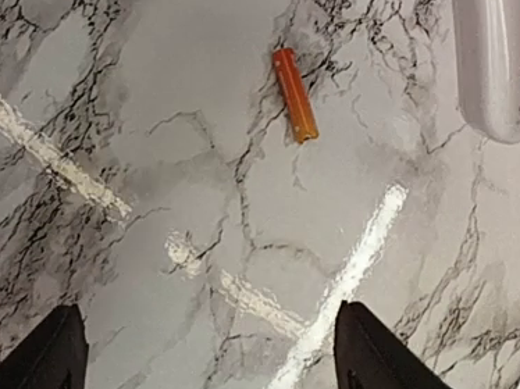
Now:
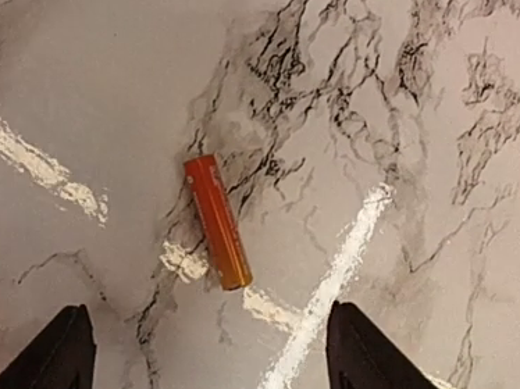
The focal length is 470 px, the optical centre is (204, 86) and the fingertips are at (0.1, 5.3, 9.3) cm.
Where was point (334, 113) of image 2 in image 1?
[371, 35]
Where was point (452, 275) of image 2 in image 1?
[458, 162]
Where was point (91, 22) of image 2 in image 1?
out of view
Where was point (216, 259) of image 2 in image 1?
[293, 118]
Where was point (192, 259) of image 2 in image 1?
[275, 122]
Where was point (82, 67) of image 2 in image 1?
out of view
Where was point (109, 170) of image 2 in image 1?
[219, 58]
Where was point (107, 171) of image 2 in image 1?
[218, 59]
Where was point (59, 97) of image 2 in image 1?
[184, 9]
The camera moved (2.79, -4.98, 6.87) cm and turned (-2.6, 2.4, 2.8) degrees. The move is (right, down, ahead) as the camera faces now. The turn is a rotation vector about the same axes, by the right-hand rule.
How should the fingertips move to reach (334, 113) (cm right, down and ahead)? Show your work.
Same point in image 1: (371, 35)
Lens distortion: small
With the camera's turn undone = (371, 35) rotated by (2.6, -2.4, -2.8) degrees = (347, 7)
Shift in y = 7 - 113 = -106 px
Pixels from centre = 7 - 86 = -79 px
Depth = (focal length * move down - pixels from centre * move ahead) / shift = (470 * (-4.98) - (-79) * 6.87) / (-106) = (-2340.6 - (-542.73)) / (-106) = -1797.87 / (-106) = 17.0 cm
Right of the camera = (x - centre x) * depth / focal length = (334 - 204) * 17.0 / 470 = 4.7 cm
Down from the camera = (y - centre y) * depth / focal length = (113 - 86) * 17.0 / 470 = 1.0 cm
Offset = (right, down, depth) - fingertips = (4.7, 1.0, 17.0) - (0.1, 5.3, 9.3) = (4.6, -4.3, 7.7) cm
Between the fingers? no
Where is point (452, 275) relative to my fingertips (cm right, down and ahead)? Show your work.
Same point in image 1: (458, 162)
Lens distortion: too large to triangulate
Depth: about 15.3 cm
Right of the camera: about 9.5 cm
Down from the camera: about 7.3 cm
Offset = (right, down, depth) - fingertips = (9.5, 7.3, 15.3) - (0.1, 5.3, 9.3) = (9.4, 2.0, 6.0) cm
Between the fingers? no
